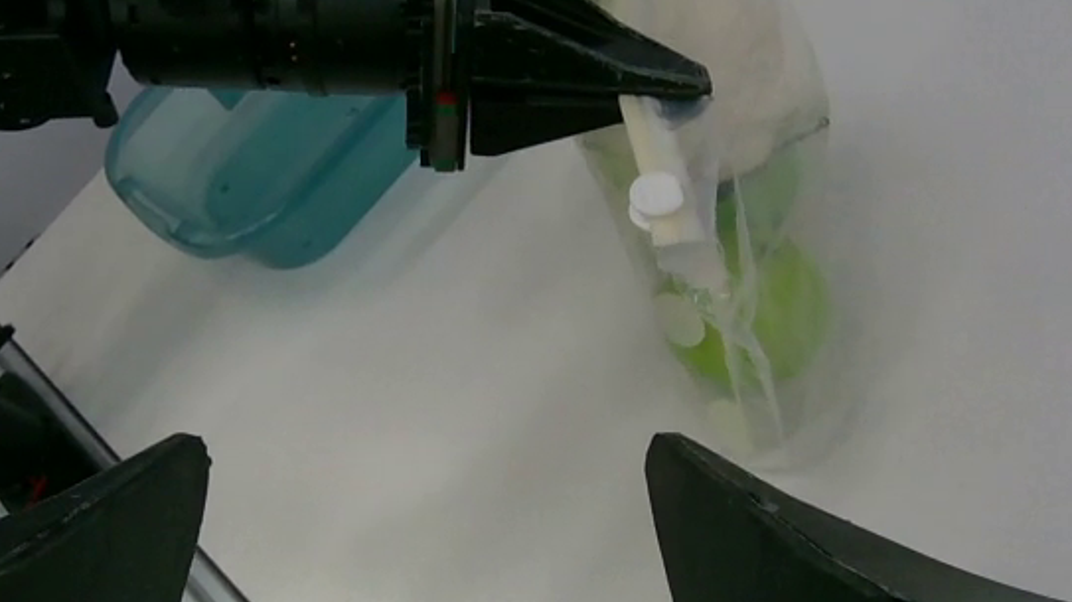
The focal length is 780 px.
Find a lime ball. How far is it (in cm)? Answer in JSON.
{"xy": [788, 326], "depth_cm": 38.0}
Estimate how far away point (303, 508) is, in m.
0.486
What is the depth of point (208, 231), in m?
0.529
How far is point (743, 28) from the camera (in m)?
0.301
